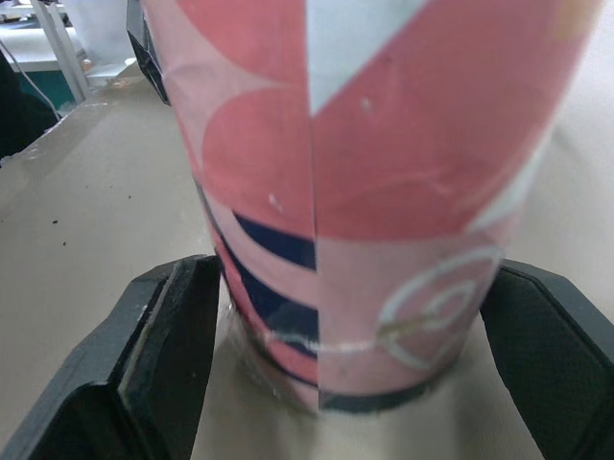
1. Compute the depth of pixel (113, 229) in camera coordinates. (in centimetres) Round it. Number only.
13
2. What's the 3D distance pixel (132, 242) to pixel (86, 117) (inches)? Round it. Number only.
5
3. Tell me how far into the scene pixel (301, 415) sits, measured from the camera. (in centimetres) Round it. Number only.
8
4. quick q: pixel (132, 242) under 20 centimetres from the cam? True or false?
true
